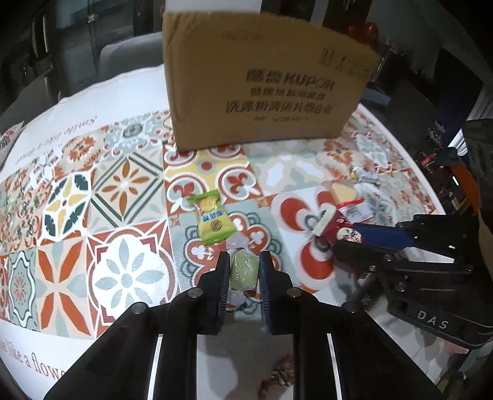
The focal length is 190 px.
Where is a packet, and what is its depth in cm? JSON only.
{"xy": [214, 225], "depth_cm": 14.9}
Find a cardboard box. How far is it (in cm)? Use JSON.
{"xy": [245, 78], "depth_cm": 13.7}
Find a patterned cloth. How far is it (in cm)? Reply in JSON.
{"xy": [98, 227], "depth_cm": 14.2}
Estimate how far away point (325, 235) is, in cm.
14.9
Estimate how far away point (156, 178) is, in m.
0.18
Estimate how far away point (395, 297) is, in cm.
6.5
